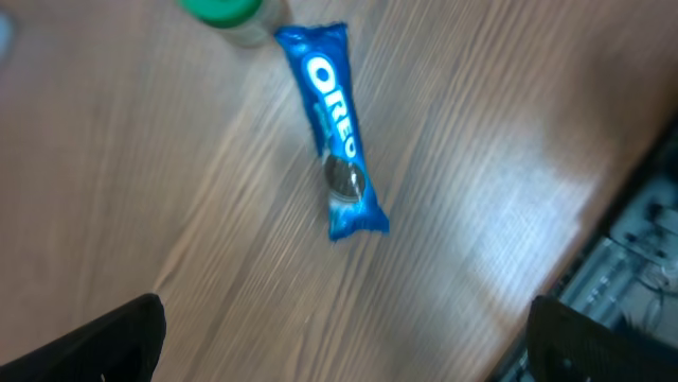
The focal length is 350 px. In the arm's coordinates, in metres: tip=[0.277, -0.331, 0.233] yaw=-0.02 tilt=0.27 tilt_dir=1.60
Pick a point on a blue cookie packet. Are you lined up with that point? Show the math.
Blue cookie packet: at (314, 46)
Spot straight below the gripper: (342, 186)
Offset right in the picture ≈ -0.024 m
Offset up in the picture ≈ 0.115 m
Picture right, in the arm's axes = (cos(yaw), sin(yaw)) = (cos(-0.02), sin(-0.02)) = (1.000, -0.020)
Picture up, in the arm's axes = (-sin(yaw), cos(yaw)) = (0.020, 1.000)
Move = offset right * picture right + offset up * picture up = -0.024 * (1.000, -0.020) + 0.115 * (0.020, 1.000) = (-0.022, 0.115) m
New position = tip + move = (0.277, -0.331) + (-0.022, 0.115) = (0.255, -0.216) m
Length of the move = sqrt((-0.022)^2 + 0.115^2) = 0.117 m
Lined up (within 0.02 m)? 0.117 >= 0.02, so no
